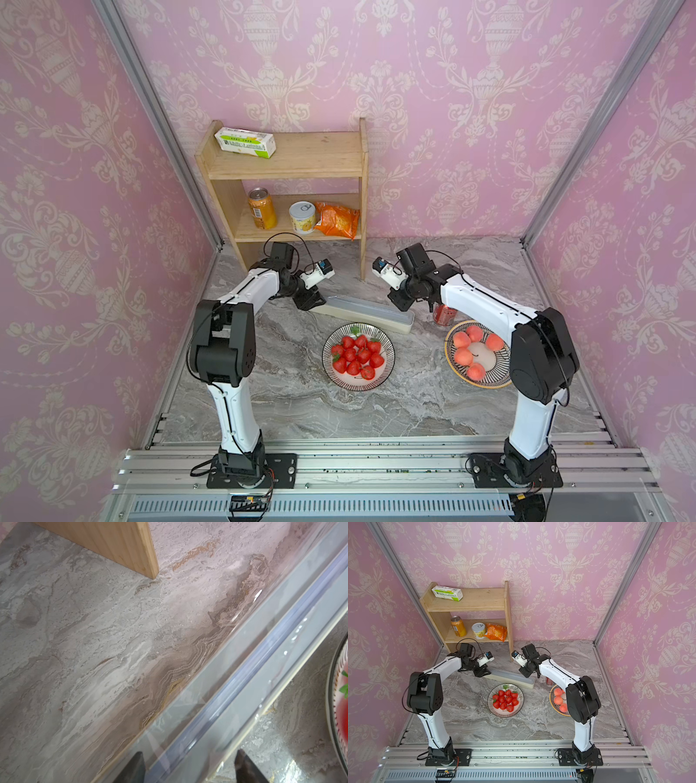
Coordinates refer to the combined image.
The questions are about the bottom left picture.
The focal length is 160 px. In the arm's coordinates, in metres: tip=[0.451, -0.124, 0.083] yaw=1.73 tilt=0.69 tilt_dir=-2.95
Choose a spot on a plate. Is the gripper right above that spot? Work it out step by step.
Plate: at (337, 663)
Where the gripper would land: (193, 735)
Error right in the image ≈ 0.121 m
Error up in the image ≈ 0.059 m
Image right, in the arm's axes = (cos(yaw), sin(yaw)) = (cos(1.73), sin(1.73)) = (-0.159, 0.987)
Image up, in the arm's axes = (-sin(yaw), cos(yaw)) = (-0.987, -0.159)
Move = error right × image right + error up × image up = 0.121 × (-0.159, 0.987) + 0.059 × (-0.987, -0.159) = (-0.077, 0.110) m
New position = tip + move = (0.451, -0.124) + (-0.077, 0.110) = (0.374, -0.014) m
Distance to move = √((-0.077)² + 0.110²) = 0.134 m
Lined up (within 0.02 m)? 0.134 ≥ 0.02, so no
